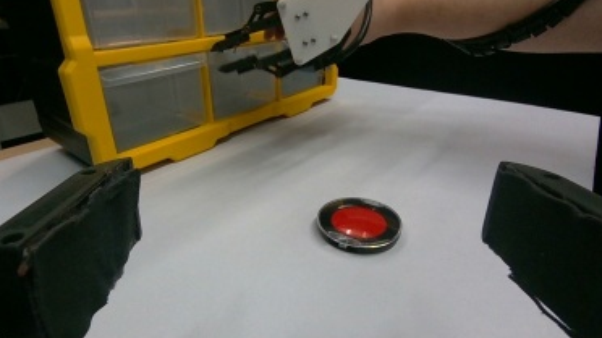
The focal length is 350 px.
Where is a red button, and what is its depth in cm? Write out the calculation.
Pixel: (358, 222)
Edge pixels: (332, 223), (385, 223)
Span in pixels = 385 - 332 = 53 px
Actual span: about 3.9 cm
Depth = focal length * actual span / span in pixels = 350 * 3.9 / 53 = 25.8 cm
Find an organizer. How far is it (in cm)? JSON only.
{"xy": [143, 16], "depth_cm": 32.0}
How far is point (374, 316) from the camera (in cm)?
19.2
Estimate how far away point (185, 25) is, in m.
0.35
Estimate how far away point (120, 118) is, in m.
0.33
